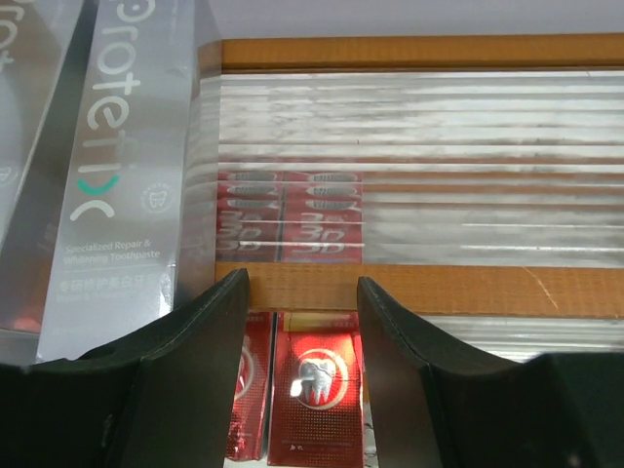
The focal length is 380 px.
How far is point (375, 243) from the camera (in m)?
0.325
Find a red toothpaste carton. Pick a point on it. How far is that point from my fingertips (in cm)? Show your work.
Where the fingertips would meet: pixel (298, 286), depth ≈ 14.9 cm
Red toothpaste carton: pixel (317, 418), depth ≈ 22.4 cm
Forward = object depth - fingertip depth = 22.4 - 14.9 = 7.5 cm
Right of the fingertips ≈ 0.8 cm
Down from the fingertips ≈ 8.7 cm
Straight-line distance = sqrt(forward^2 + right^2 + down^2) = sqrt(7.5^2 + 0.8^2 + 8.7^2) = 11.5 cm
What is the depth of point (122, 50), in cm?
15.7
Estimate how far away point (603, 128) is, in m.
0.348
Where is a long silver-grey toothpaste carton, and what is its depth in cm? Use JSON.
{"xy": [135, 251], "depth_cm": 12.6}
